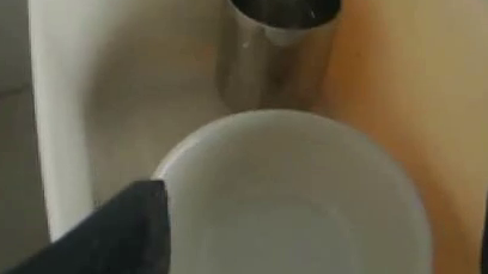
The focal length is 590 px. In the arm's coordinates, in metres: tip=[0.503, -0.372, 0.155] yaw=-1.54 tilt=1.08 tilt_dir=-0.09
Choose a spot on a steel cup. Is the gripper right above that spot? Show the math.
Steel cup: pixel (276, 48)
Spot straight below the gripper: below the picture
Error right in the picture ≈ -0.001 m
Error up in the picture ≈ 0.158 m
Picture right, in the arm's axes = (cos(yaw), sin(yaw)) = (cos(-1.54), sin(-1.54)) = (0.031, -1.000)
Picture up, in the arm's axes = (-sin(yaw), cos(yaw)) = (1.000, 0.031)
Move = error right × picture right + error up × picture up = -0.001 × (0.031, -1.000) + 0.158 × (1.000, 0.031) = (0.158, 0.006) m
Goal = tip + move = (0.503, -0.372) + (0.158, 0.006) = (0.661, -0.366) m
Length of the move = √(0.158² + 0.006²) = 0.158 m
Lined up (within 0.02 m)? 0.158 ≥ 0.02, so no
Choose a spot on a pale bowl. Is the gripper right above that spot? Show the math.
Pale bowl: pixel (296, 250)
Spot straight below the gripper: below the picture
Error right in the picture ≈ 0.018 m
Error up in the picture ≈ 0.060 m
Picture right, in the arm's axes = (cos(yaw), sin(yaw)) = (cos(-1.54), sin(-1.54)) = (0.031, -1.000)
Picture up, in the arm's axes = (-sin(yaw), cos(yaw)) = (1.000, 0.031)
Move = error right × picture right + error up × picture up = 0.018 × (0.031, -1.000) + 0.060 × (1.000, 0.031) = (0.061, -0.016) m
Goal = tip + move = (0.503, -0.372) + (0.061, -0.016) = (0.564, -0.388) m
Length of the move = √(0.061² + (-0.016)²) = 0.063 m
Lined up (within 0.02 m)? 0.063 ≥ 0.02, so no
